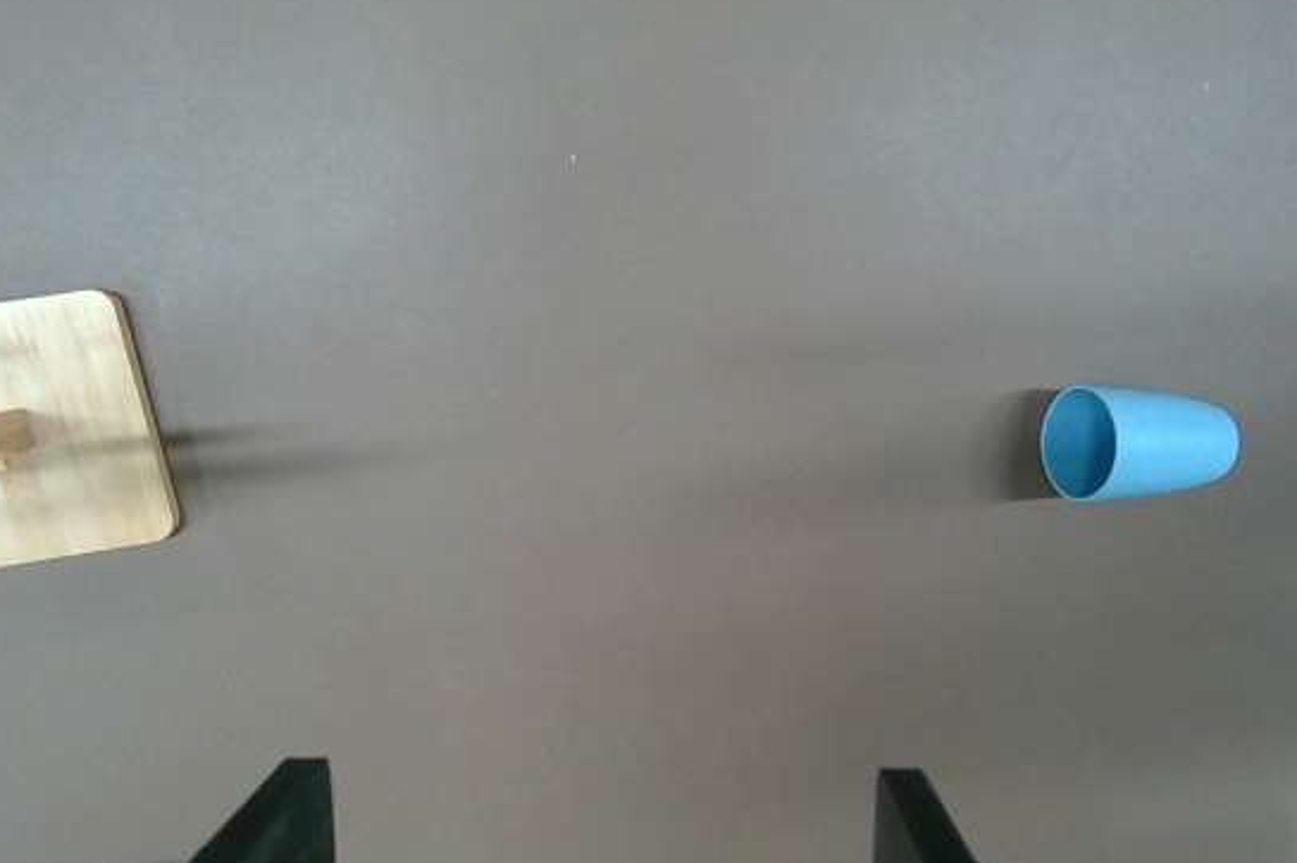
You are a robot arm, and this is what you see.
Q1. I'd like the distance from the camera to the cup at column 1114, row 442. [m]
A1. 0.607m

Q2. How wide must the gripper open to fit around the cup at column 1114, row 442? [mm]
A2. 71mm

